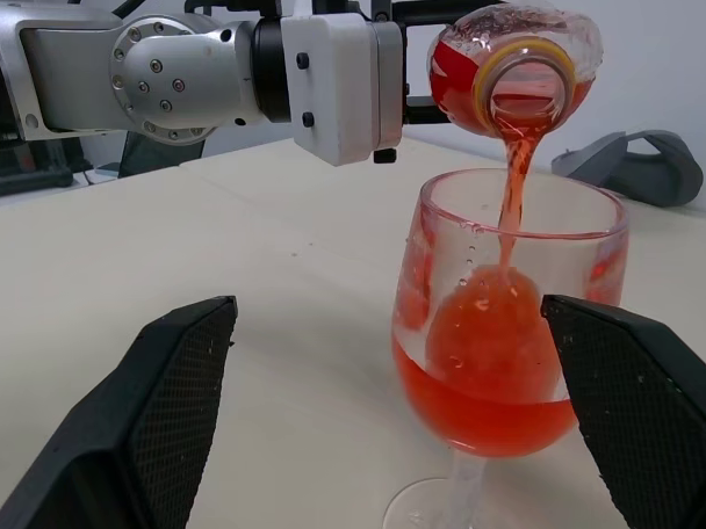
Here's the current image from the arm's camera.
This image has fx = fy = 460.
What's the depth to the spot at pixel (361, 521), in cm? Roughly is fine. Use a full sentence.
Relative to the camera, the spot at pixel (361, 521) sits at a depth of 24 centimeters.
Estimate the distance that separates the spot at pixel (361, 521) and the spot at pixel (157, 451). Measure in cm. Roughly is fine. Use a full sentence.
As the crow flies, the spot at pixel (361, 521) to the spot at pixel (157, 451) is 21 centimeters.
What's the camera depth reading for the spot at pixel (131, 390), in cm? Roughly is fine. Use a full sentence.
The distance between the camera and the spot at pixel (131, 390) comes out to 6 centimeters.
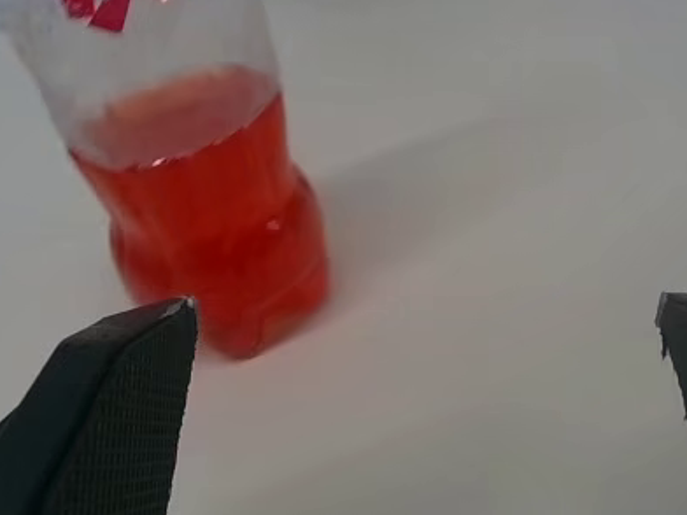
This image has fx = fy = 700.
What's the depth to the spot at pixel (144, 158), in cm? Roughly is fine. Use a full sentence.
Relative to the camera, the spot at pixel (144, 158) sits at a depth of 17 centimeters.
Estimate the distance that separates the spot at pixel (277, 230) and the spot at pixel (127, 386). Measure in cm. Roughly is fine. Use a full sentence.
As the crow flies, the spot at pixel (277, 230) to the spot at pixel (127, 386) is 13 centimeters.
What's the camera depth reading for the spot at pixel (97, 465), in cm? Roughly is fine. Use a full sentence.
The distance between the camera and the spot at pixel (97, 465) comes out to 7 centimeters.
